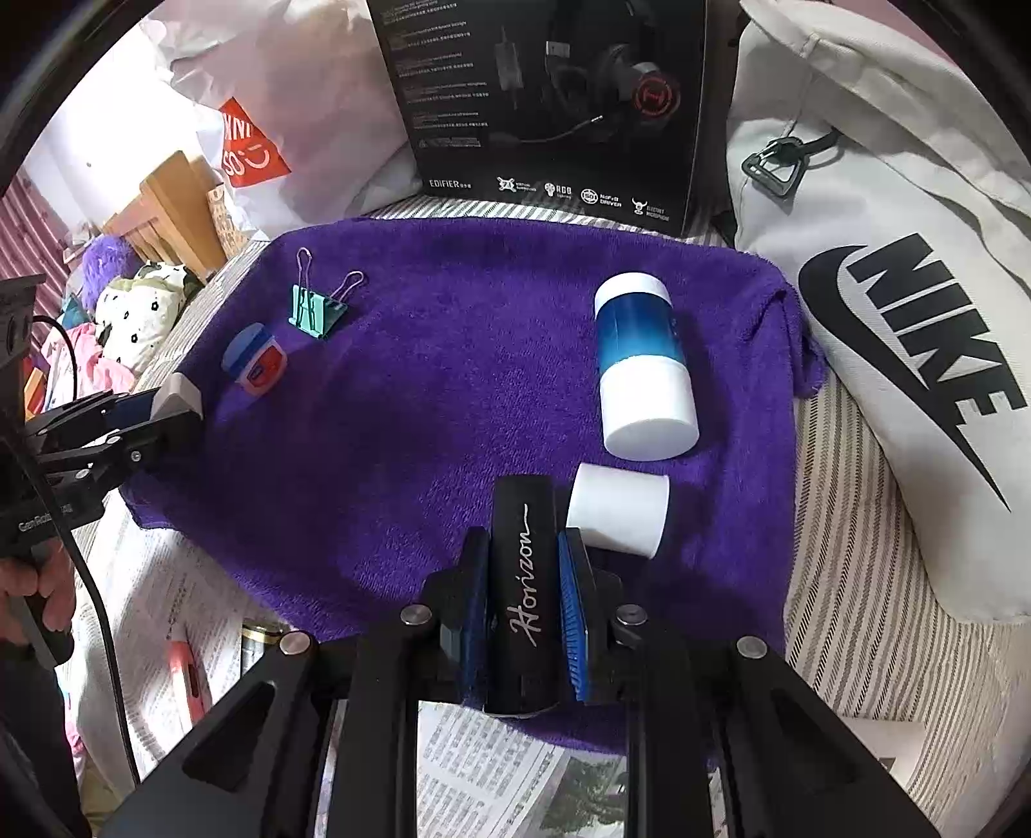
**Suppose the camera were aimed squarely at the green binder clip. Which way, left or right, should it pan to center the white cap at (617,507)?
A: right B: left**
A

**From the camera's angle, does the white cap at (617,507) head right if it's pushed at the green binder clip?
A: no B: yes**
A

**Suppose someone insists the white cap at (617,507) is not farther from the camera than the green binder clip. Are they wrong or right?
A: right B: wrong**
A

